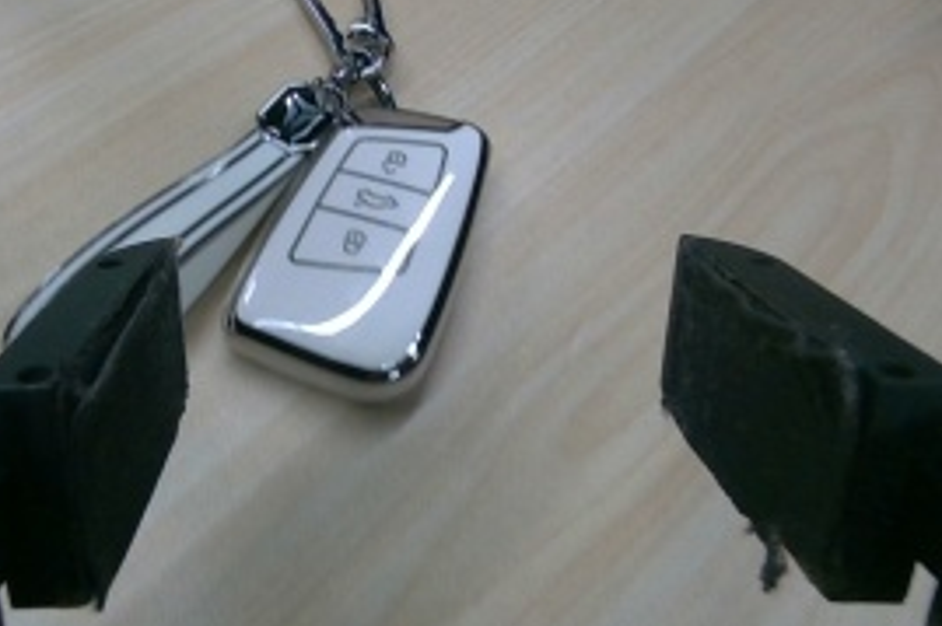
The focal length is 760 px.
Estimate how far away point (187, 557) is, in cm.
13.5
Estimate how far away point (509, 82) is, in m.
0.201
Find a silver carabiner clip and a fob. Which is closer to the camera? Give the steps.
Silver carabiner clip: pixel (358, 47), depth ≈ 19.7 cm
Fob: pixel (334, 323), depth ≈ 14.3 cm
Comparison: 14.3 < 19.7
Closer to the camera: fob
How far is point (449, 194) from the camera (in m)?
0.160
